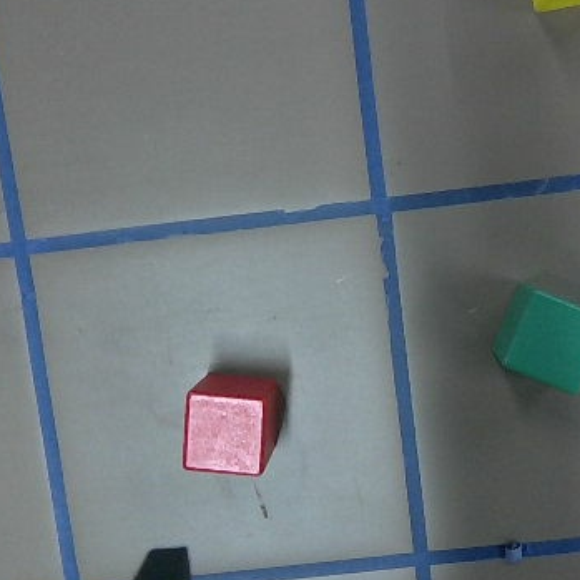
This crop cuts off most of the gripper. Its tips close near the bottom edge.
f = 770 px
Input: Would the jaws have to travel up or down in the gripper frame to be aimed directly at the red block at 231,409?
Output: down
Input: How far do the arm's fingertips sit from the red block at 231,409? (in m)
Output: 0.313 metres
